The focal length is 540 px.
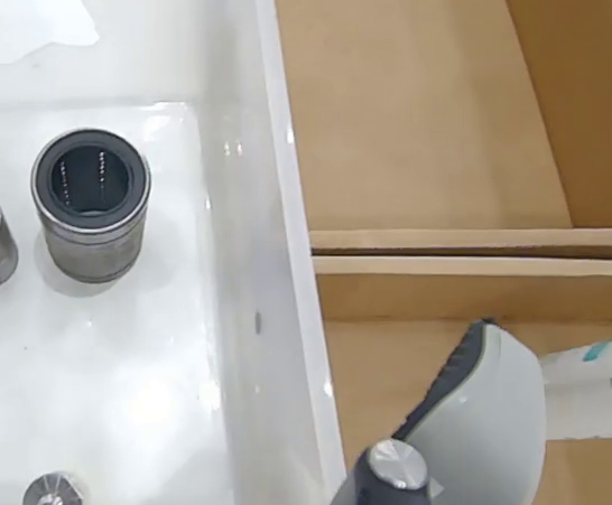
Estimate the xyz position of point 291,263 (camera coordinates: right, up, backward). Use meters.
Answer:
(-0.006, -0.004, -0.203)

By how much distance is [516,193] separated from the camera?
0.37 metres

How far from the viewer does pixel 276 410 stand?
222mm

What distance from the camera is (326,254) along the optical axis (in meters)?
0.25

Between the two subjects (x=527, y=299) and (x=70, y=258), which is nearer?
(x=70, y=258)

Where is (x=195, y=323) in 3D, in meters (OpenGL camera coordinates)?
(-0.058, -0.037, -0.283)

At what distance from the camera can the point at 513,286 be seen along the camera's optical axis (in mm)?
278

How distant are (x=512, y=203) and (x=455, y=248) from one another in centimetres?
12.0

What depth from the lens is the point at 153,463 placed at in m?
0.25

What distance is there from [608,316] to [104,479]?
287 millimetres

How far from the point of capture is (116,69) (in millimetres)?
291

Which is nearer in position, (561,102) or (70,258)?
(70,258)

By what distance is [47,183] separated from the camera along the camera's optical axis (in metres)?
0.21

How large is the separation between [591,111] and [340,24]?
0.15 metres

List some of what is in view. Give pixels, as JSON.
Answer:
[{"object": "dark ringed bearing", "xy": [91, 199]}]

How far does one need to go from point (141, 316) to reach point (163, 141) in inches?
4.24

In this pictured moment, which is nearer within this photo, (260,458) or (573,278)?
(260,458)

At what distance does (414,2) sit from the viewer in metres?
0.40
